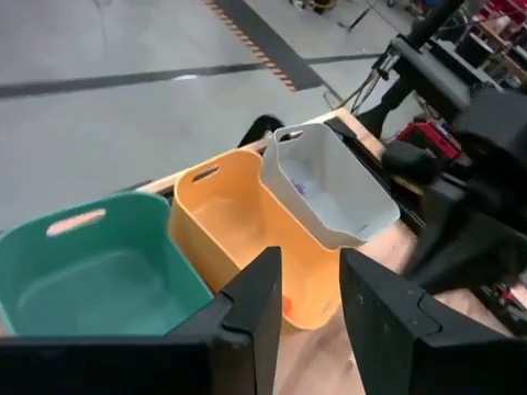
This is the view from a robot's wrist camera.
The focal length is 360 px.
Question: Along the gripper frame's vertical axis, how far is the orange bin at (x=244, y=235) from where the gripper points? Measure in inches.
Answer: The gripper's vertical error to the orange bin at (x=244, y=235), expressed in its own frame, is 5.5 in down.

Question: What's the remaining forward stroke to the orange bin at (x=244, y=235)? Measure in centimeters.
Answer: Along where the gripper points, the separation between its tips and the orange bin at (x=244, y=235) is 31.2 cm.

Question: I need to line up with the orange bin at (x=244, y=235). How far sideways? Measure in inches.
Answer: The left/right displacement of the orange bin at (x=244, y=235) relative to the tool tip is 2.2 in left.

